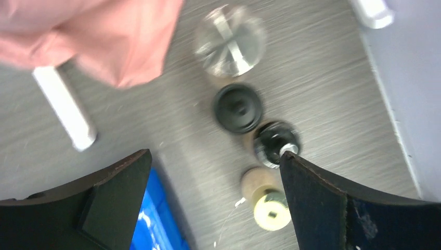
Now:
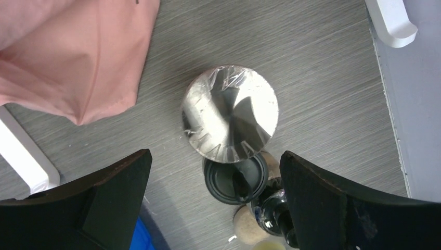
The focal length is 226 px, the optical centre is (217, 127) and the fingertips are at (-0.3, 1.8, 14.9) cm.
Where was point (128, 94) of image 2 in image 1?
[156, 65]
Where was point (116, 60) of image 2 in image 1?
[149, 40]
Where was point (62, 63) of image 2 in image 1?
[108, 40]
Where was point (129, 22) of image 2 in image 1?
[161, 11]
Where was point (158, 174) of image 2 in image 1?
[177, 136]
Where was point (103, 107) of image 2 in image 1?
[136, 75]
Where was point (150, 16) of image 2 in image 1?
[177, 7]
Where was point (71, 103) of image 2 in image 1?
[112, 71]
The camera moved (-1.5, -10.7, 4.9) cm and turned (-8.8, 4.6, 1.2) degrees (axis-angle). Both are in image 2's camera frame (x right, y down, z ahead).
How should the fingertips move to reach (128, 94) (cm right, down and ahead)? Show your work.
In image 1: (156, 65)
Lens distortion: small
Corrected for the turn = (156, 65) rotated by (8.8, -4.6, -1.2) degrees = (130, 25)
Disparity in y = 25 - 94 = -69 px
Pixels from centre = 25 - 127 = -102 px
Depth = (focal length * move down - pixels from centre * move ahead) / disparity = (226 * (-10.7) - (-102) * 4.9) / (-69) = (-2418.2 - (-499.8)) / (-69) = -1918.4 / (-69) = 27.8 cm
Right of the camera: about -11.0 cm
Down from the camera: about -4.2 cm
From the fingertips = (right, down, depth) - fingertips = (-11.0, -4.2, 27.8) - (-0.3, 1.8, 14.9) = (-10.7, -6.0, 12.9) cm
Between the fingers? no
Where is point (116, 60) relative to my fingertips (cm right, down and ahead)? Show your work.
In image 1: (149, 40)
Lens distortion: small
Corrected for the turn = (149, 40) rotated by (8.8, -4.6, -1.2) degrees = (120, -4)
Disparity in y = -4 - 60 = -64 px
Pixels from centre = -4 - 127 = -131 px
Depth = (focal length * move down - pixels from centre * move ahead) / disparity = (226 * (-10.7) - (-131) * 4.9) / (-64) = (-2418.2 - (-641.9)) / (-64) = -1776.3 / (-64) = 27.8 cm
Right of the camera: about -12.6 cm
Down from the camera: about -8.3 cm
From the fingertips = (right, down, depth) - fingertips = (-12.6, -8.3, 27.8) - (-0.3, 1.8, 14.9) = (-12.3, -10.1, 12.9) cm
Between the fingers? no
